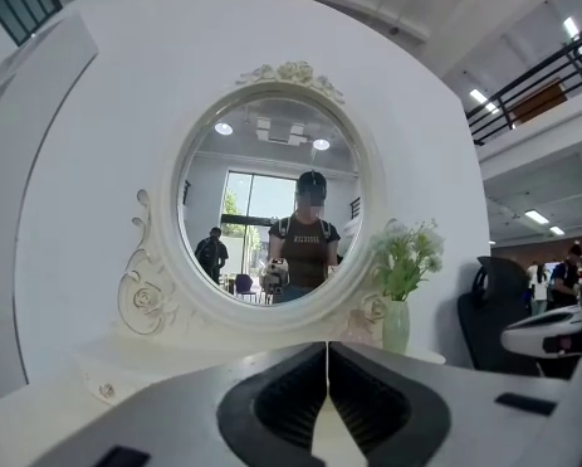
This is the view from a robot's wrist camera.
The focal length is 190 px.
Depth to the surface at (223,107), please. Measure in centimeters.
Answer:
In camera coordinates, the surface at (223,107) has a depth of 44.7 centimeters.
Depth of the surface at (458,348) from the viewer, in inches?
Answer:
From where the picture was taken, the surface at (458,348) is about 17.5 inches away.
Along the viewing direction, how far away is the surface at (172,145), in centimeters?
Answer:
The surface at (172,145) has a depth from the camera of 39.7 centimeters.
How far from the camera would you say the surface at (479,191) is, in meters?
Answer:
Seen from the camera, the surface at (479,191) lies at a depth of 0.580 meters.
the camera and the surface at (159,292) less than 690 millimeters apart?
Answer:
yes
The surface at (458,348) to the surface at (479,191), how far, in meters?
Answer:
Between the surface at (458,348) and the surface at (479,191), the distance is 0.669 meters.
